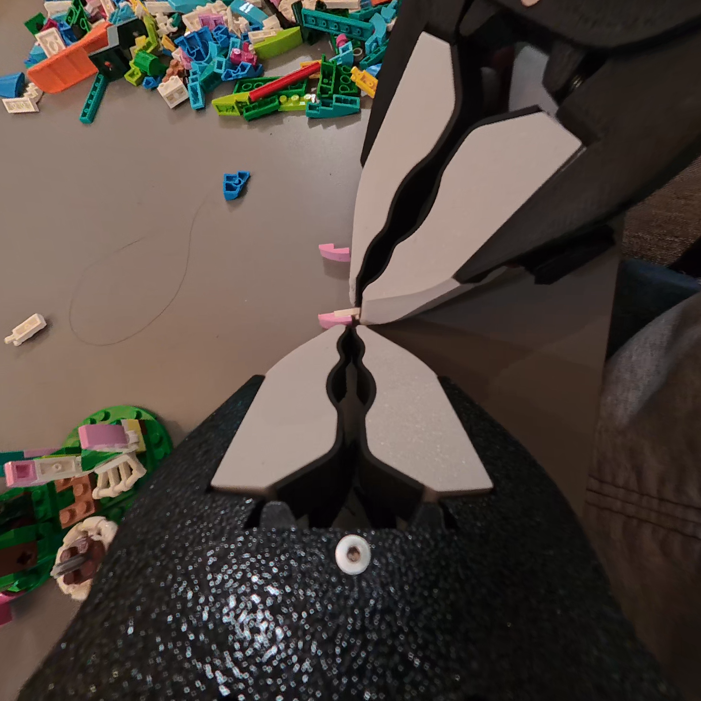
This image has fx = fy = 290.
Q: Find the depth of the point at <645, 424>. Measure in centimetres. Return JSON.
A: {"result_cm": 16.7}
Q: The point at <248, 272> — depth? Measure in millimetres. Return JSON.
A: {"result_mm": 164}
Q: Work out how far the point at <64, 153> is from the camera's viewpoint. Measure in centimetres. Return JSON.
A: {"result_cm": 20.6}
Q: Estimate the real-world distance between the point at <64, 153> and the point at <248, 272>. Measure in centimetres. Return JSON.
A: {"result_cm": 17.7}
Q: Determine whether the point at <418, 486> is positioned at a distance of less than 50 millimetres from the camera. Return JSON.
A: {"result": false}
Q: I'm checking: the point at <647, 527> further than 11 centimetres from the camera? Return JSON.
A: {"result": true}
